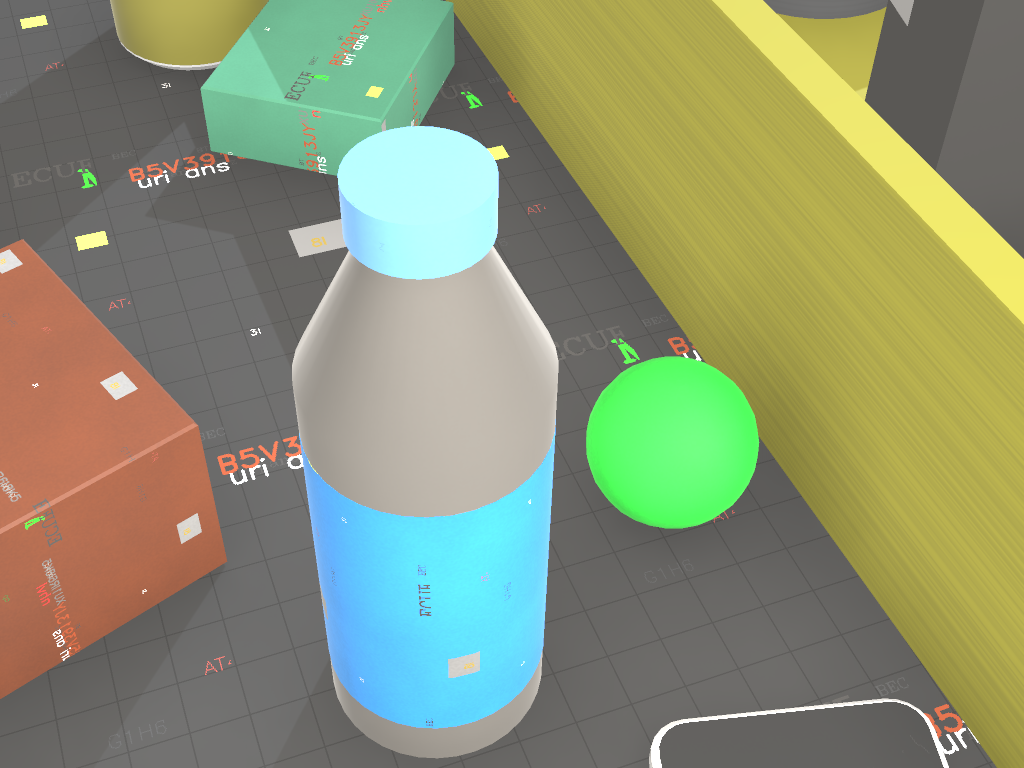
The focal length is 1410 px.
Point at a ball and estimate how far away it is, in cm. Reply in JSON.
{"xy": [672, 442], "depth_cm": 38.2}
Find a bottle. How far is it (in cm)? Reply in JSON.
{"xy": [428, 451], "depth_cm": 27.9}
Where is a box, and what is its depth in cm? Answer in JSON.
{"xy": [327, 78], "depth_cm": 52.3}
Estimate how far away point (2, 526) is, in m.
0.338
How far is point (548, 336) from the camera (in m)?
0.301
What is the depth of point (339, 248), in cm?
50.2
